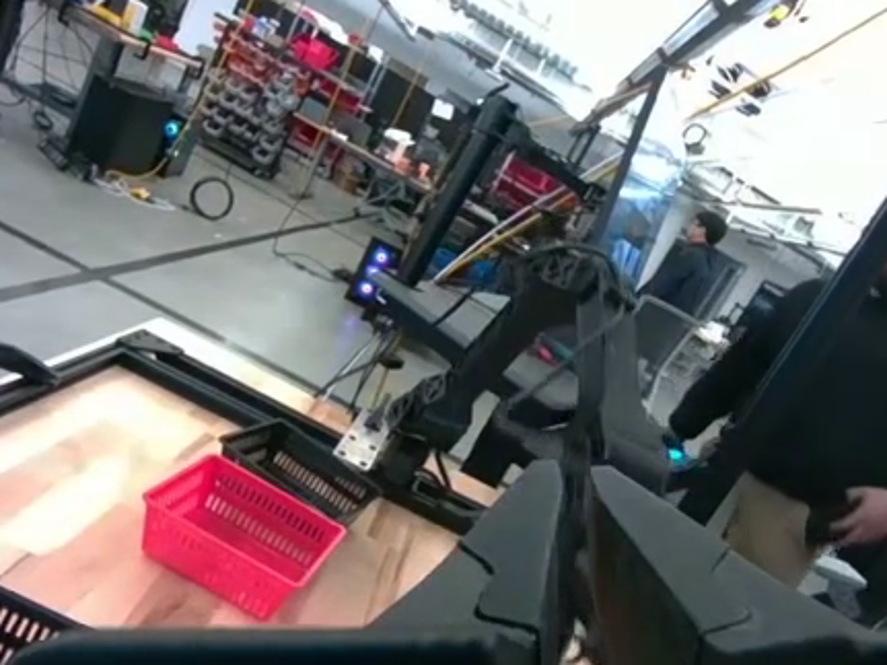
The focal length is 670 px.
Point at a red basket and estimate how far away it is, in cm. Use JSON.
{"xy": [217, 552], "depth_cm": 48.8}
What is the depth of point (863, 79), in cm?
316.3
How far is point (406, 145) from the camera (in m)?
3.11
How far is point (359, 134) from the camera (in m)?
3.23
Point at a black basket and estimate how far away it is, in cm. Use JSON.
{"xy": [276, 449], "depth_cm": 64.5}
